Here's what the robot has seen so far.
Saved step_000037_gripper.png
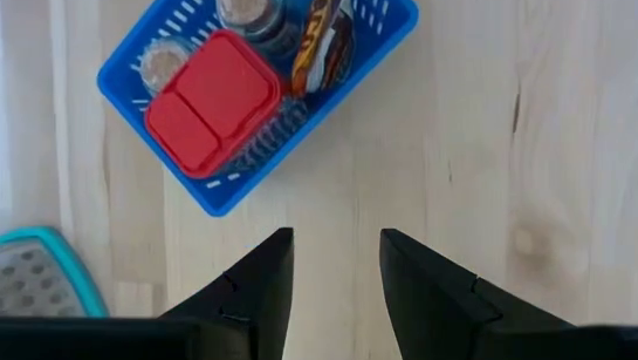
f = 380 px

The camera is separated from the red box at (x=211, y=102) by 17.6 centimetres.
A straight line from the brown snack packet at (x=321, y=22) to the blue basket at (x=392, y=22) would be 5.2 centimetres long.
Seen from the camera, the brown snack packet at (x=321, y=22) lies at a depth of 16.9 centimetres.
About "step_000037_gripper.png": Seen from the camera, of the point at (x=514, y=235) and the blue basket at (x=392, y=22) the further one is the point at (x=514, y=235).
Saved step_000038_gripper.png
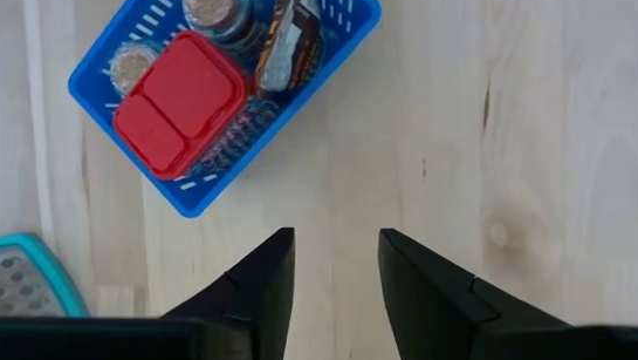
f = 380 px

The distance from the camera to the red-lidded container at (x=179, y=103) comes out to 17.6 centimetres.
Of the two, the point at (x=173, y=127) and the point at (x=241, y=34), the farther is the point at (x=241, y=34).
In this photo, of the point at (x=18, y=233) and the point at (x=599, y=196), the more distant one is the point at (x=18, y=233).
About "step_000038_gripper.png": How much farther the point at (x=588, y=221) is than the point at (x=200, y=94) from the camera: 5.8 centimetres.
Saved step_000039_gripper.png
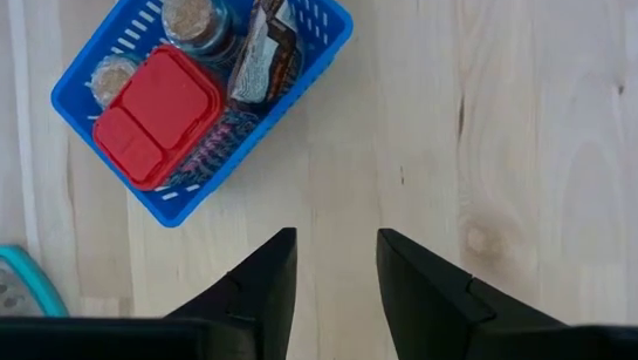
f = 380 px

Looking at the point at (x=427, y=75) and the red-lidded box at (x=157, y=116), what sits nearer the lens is the red-lidded box at (x=157, y=116).
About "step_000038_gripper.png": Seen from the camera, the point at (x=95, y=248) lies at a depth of 28.7 centimetres.
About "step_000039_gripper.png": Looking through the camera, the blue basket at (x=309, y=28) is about 23.2 centimetres away.
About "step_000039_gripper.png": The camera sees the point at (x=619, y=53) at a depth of 22.8 centimetres.
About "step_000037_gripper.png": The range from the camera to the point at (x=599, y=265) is 23.3 centimetres.
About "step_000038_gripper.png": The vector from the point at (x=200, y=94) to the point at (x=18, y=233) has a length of 24.1 centimetres.
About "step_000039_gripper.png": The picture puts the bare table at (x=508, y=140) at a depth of 23.9 centimetres.
